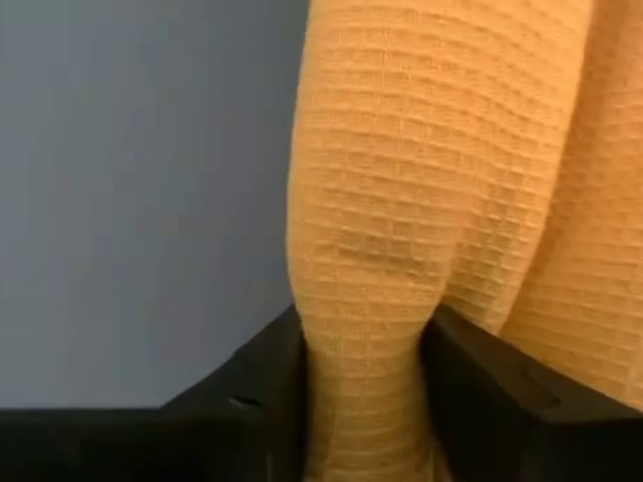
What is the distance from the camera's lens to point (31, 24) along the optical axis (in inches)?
4.46

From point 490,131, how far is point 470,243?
2.4 centimetres

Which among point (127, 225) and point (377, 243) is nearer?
point (377, 243)

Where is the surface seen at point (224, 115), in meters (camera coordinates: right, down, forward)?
(-0.024, -0.031, 0.108)

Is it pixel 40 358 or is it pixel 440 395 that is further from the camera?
pixel 40 358

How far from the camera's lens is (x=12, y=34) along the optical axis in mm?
114

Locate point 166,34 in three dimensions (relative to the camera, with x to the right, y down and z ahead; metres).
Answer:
(-0.039, -0.052, 0.108)

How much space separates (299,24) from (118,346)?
9.5cm

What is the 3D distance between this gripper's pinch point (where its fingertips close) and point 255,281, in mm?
30

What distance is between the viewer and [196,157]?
0.359 feet

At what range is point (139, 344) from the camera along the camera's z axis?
11.6 centimetres

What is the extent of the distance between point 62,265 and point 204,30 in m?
0.07

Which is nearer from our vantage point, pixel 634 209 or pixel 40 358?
pixel 634 209

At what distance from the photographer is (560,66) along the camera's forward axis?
3.72 inches

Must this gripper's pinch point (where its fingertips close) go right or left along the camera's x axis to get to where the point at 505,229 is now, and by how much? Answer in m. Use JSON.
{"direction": "right", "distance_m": 0.029}

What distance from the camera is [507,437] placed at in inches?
2.50

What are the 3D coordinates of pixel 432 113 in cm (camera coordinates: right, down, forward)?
(2.2, -2.5, 8.6)

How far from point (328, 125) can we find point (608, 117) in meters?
0.07

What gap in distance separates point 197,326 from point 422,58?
0.273ft

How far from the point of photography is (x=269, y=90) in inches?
4.15

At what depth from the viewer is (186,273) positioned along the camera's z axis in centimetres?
11.2

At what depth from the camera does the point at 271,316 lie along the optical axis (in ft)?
0.36

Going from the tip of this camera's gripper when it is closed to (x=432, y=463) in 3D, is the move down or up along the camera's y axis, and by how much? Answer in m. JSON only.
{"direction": "down", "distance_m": 0.029}

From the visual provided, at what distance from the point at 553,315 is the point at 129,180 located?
4.35 inches

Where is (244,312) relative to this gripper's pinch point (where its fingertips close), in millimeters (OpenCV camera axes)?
(-32, -1, 2)
